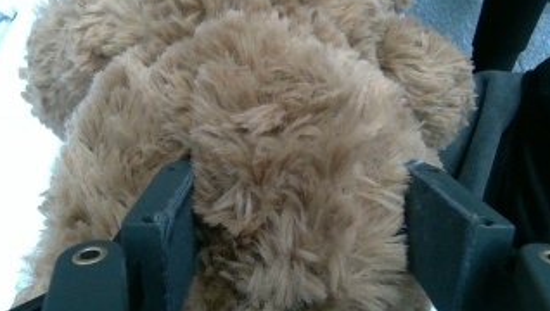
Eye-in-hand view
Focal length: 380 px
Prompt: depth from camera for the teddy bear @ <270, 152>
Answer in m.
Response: 0.09 m

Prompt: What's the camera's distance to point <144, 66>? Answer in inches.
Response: 4 in

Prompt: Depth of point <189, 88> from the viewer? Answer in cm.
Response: 10 cm

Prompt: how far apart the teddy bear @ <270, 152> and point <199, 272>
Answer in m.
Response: 0.03 m

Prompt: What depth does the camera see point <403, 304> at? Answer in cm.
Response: 9 cm

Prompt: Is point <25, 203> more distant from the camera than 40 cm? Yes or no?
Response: no

